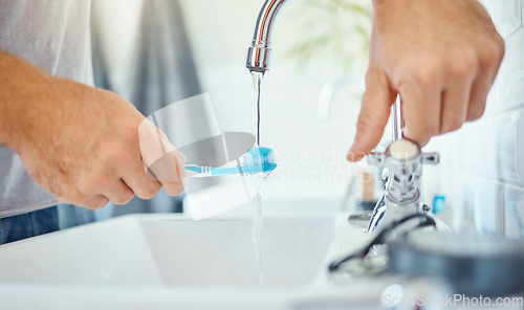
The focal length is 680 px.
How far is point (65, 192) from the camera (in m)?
0.626
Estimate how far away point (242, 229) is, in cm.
81.2
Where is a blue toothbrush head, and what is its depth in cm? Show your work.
Position in the image: (259, 160)
Edge pixels: (242, 163), (274, 157)
Size in pixels = sqrt((274 - 242)**2 + (163 - 157)**2) = 33 px
Physical size ~ 2.9 cm
Depth = focal length * physical size / size in pixels = 680 * 2.9 / 33 = 59.8 cm
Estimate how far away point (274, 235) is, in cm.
80.3
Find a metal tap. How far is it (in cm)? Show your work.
Position in the image: (400, 181)
Edge pixels: (390, 221), (410, 140)
Size in pixels = sqrt((410 - 390)**2 + (221 - 140)**2) = 83 px
Physical size ~ 7.0 cm
Depth = focal length * physical size / size in pixels = 680 * 7.0 / 83 = 57.3 cm
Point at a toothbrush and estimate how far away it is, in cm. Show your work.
Position in the image: (247, 165)
Edge pixels: (189, 175), (274, 158)
Size in pixels = sqrt((274 - 189)**2 + (175 - 158)**2) = 87 px
Physical size ~ 7.8 cm
Depth = focal length * physical size / size in pixels = 680 * 7.8 / 87 = 61.0 cm
